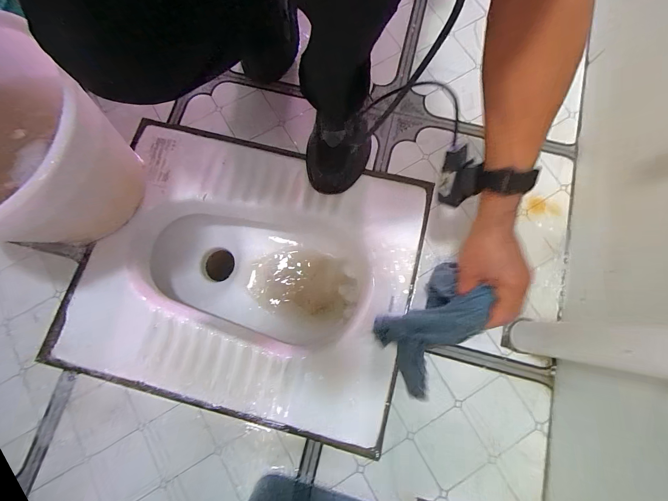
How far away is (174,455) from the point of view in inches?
17.05

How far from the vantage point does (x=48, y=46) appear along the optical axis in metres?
0.255

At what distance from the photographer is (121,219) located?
565mm

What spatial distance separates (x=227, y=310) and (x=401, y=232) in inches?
15.46

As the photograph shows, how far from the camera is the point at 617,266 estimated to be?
416 millimetres

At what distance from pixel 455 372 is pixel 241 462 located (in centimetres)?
35.1

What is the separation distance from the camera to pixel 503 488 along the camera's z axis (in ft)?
1.408

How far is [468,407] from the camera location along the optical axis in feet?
1.501

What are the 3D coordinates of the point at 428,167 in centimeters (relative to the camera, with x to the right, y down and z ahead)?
(17.4, -15.3, 54.2)

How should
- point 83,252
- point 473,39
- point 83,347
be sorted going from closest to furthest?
1. point 83,347
2. point 83,252
3. point 473,39

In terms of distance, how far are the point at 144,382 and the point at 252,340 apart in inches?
6.87

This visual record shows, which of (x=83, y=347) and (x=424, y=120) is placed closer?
(x=83, y=347)

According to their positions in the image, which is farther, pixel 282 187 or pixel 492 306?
pixel 282 187

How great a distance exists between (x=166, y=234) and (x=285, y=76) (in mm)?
393

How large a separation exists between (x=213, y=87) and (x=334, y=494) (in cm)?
72.2

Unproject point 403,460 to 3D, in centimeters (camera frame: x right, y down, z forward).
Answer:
(10.4, 31.3, 44.0)

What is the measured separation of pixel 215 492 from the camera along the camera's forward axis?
0.427 m

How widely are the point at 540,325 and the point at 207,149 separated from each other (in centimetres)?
66.7

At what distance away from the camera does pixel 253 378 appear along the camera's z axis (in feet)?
1.547

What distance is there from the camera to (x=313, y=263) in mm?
633

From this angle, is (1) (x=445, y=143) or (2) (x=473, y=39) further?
(2) (x=473, y=39)

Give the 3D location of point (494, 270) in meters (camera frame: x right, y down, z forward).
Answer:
(0.178, 0.022, 0.327)

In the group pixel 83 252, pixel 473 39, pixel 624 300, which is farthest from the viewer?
pixel 473 39
